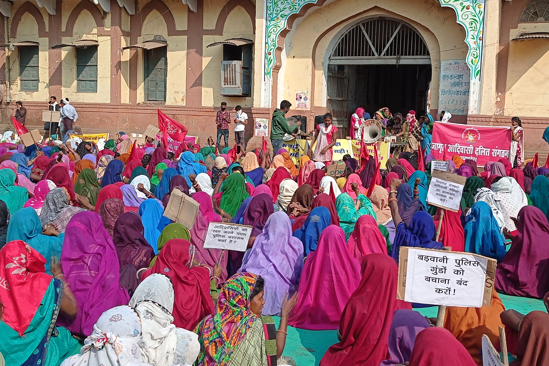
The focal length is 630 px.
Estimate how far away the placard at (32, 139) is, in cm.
1030.0
